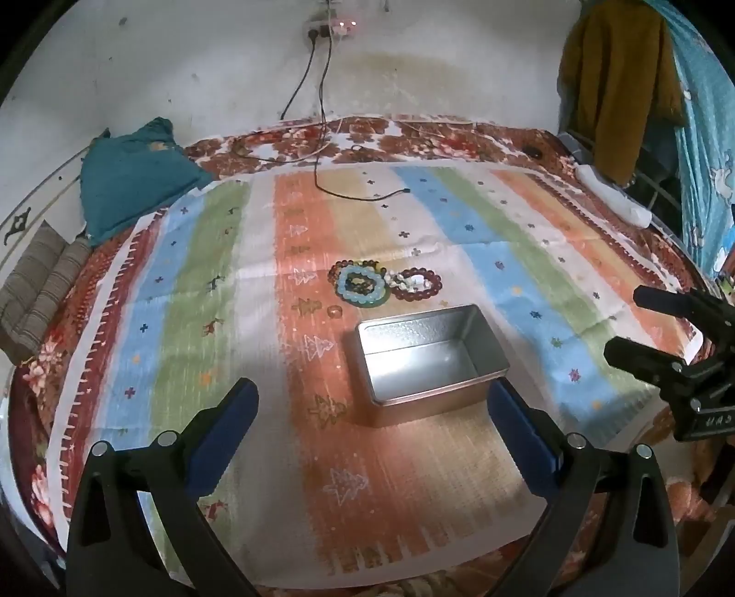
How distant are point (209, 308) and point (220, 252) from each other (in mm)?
132

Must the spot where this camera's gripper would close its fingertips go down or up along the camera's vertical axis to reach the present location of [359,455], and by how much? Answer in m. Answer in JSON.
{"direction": "down", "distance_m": 0.113}

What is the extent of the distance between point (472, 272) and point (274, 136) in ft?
2.71

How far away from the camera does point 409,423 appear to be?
0.898 ft

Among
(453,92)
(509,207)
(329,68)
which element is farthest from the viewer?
(453,92)

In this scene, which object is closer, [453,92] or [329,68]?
[329,68]

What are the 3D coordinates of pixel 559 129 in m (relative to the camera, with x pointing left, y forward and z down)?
(-0.976, 1.024, -0.911)

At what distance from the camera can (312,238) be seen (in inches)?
19.09

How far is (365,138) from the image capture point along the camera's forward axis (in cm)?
83.5

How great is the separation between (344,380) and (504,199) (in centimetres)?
62.8

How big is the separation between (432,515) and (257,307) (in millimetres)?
329

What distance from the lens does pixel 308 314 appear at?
36.3cm

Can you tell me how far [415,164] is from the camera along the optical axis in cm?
75.7

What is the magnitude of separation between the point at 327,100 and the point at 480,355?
100.9cm

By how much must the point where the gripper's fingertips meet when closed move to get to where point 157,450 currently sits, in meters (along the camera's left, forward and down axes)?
(0.063, -0.074, 0.008)

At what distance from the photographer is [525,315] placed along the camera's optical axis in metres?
0.38

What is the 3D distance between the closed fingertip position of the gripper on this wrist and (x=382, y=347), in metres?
0.19

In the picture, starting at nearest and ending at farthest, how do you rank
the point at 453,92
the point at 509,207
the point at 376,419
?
the point at 376,419 < the point at 509,207 < the point at 453,92

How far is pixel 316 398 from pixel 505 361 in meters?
0.20

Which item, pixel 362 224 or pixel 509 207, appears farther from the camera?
pixel 509 207

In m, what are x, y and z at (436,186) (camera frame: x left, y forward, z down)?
(-0.162, 0.659, -0.296)

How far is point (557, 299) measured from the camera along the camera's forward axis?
1.360ft

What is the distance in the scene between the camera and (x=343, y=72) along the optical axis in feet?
2.50

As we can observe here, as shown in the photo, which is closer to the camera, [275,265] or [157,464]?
[157,464]

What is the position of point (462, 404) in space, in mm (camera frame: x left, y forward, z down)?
(-97, 279, 108)

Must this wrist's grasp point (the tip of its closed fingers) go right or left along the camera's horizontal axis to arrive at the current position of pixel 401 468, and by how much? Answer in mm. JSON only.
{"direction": "right", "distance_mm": 28}

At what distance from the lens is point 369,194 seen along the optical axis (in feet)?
1.98
